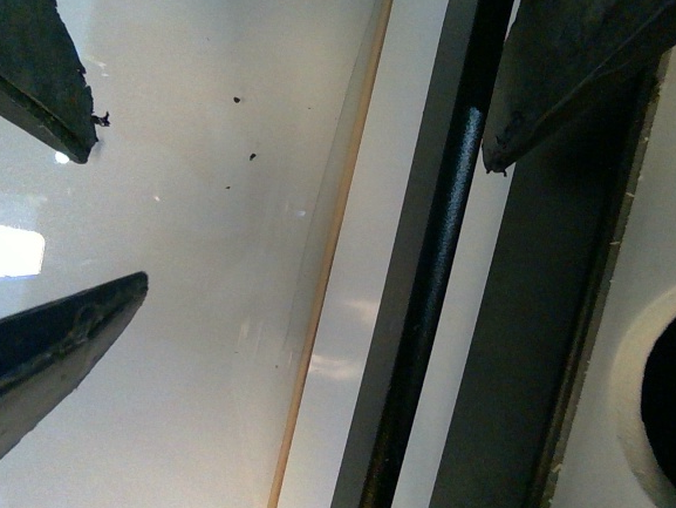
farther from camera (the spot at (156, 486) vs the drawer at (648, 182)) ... the spot at (156, 486)
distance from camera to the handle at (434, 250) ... 8.3 cm
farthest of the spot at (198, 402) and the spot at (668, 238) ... the spot at (198, 402)
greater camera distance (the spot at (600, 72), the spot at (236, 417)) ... the spot at (236, 417)
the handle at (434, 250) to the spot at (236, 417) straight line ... 21.2 cm
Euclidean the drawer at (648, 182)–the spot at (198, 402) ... 23.1 cm
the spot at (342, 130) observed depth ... 25.0 cm
